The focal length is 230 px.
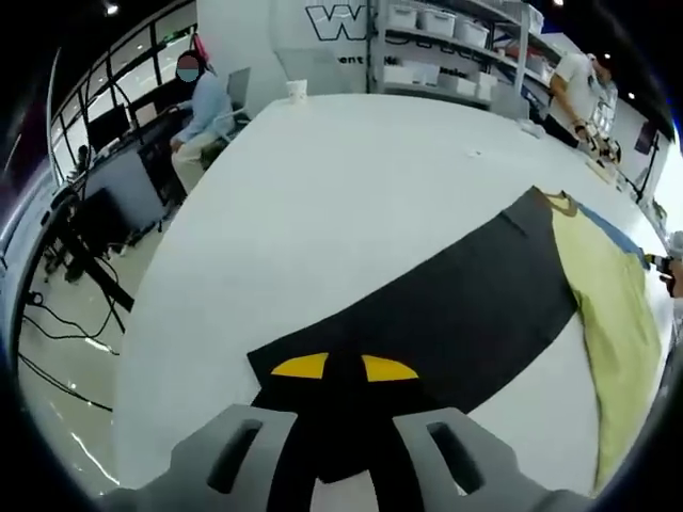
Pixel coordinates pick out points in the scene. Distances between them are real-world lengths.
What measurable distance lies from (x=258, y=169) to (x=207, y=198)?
0.286 feet

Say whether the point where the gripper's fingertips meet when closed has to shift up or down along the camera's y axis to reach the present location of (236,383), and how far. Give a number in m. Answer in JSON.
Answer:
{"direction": "down", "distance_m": 0.032}

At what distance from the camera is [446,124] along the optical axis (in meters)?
0.47

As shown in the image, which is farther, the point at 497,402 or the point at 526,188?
the point at 526,188

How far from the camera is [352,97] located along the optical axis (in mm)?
665

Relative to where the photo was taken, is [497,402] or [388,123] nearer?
[497,402]

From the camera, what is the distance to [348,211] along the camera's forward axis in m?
0.22

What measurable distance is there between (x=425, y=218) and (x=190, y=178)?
1.79 meters

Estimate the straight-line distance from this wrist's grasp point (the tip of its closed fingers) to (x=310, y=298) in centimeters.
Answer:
4.7

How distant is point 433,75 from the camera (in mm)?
1572

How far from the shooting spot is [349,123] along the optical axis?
1.411 ft

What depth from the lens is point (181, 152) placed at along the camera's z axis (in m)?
1.19

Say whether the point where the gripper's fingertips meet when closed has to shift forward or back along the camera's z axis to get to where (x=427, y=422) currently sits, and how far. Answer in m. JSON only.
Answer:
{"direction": "back", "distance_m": 0.071}

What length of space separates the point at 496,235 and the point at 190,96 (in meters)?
2.46

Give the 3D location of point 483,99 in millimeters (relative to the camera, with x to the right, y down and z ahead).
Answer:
(1320, -1492, 1477)

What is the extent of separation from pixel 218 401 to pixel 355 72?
262.5cm

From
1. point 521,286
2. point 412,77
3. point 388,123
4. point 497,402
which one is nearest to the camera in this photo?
point 497,402

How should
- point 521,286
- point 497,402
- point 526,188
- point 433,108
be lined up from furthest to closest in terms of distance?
point 433,108 → point 526,188 → point 521,286 → point 497,402

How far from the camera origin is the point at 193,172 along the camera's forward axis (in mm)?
1342

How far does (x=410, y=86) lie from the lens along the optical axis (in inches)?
58.16

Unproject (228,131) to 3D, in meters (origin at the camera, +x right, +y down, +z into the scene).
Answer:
(-0.883, -0.933, 1.355)

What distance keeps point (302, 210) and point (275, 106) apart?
2.146ft

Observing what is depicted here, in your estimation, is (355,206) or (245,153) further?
(245,153)

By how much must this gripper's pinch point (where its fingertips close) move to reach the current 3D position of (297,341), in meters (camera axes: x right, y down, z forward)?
(-0.029, 0.005, 0.011)

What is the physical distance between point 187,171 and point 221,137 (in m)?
0.36

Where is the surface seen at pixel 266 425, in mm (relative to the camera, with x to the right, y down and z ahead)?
(-24, 52, 52)

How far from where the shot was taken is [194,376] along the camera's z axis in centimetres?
11.6
